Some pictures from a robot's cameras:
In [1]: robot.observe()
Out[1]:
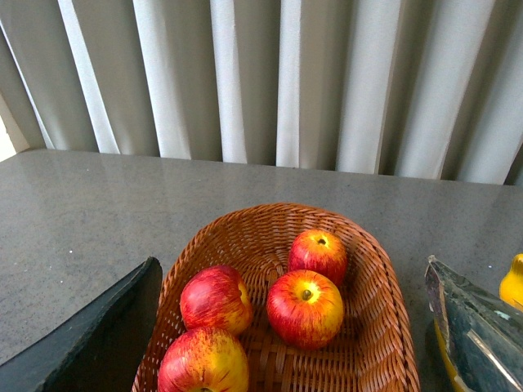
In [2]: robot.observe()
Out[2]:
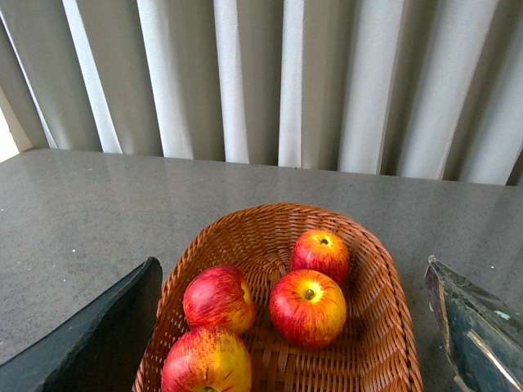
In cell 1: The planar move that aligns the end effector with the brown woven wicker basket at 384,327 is 10.6 cm right and 18.3 cm down.
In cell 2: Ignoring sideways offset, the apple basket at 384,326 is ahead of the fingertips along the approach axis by 12.9 cm.
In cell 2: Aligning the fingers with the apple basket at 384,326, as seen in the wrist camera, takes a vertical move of 18.8 cm down.
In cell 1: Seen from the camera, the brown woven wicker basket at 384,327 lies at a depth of 30.1 cm.
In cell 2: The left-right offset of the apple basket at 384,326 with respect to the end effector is 10.8 cm right.
